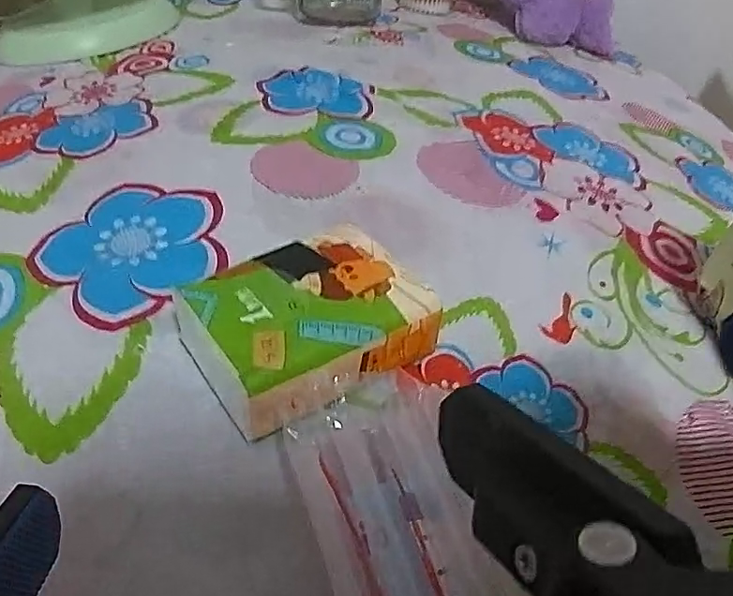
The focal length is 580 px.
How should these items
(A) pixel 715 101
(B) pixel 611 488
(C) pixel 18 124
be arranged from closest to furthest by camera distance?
1. (B) pixel 611 488
2. (C) pixel 18 124
3. (A) pixel 715 101

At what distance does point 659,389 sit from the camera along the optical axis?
19.9cm

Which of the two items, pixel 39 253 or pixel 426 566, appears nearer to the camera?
pixel 426 566

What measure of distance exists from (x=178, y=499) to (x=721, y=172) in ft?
1.341

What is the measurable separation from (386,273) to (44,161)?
0.203m

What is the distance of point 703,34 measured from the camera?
69.6 cm

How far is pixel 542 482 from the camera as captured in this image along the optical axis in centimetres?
7.6

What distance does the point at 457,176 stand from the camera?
0.947 ft

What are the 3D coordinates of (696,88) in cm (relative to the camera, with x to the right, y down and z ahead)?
(53.0, -33.0, 76.2)

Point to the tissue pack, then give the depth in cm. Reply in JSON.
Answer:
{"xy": [311, 329], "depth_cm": 16.5}

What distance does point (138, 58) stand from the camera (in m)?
0.381

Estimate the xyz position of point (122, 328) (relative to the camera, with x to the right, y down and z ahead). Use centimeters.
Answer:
(-8.5, 1.0, 18.9)

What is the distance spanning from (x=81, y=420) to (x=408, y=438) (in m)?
0.101

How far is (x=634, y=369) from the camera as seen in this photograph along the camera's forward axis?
20.4cm

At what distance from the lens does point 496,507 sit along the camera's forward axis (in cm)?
7.5

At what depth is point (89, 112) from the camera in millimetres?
309

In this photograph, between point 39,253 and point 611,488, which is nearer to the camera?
point 611,488

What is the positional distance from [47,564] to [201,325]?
0.285 feet
